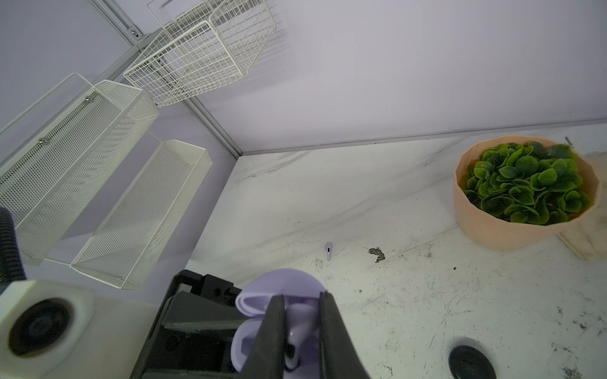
### Are the camera and the spot at pixel (502, 41) separated by more than 22 cm?
Yes.

### depth of the spot at pixel (81, 335)
Report lengths in cm. Round it. Just the number.
11

### Looking from the camera, how much further away is the spot at pixel (127, 143) than the spot at pixel (473, 35)? Report lengths in cm. Round it. Just the number.
8

### how far away is the spot at pixel (536, 33) from the camera in this shot
Report lengths in cm. Round it. Just the number.
33

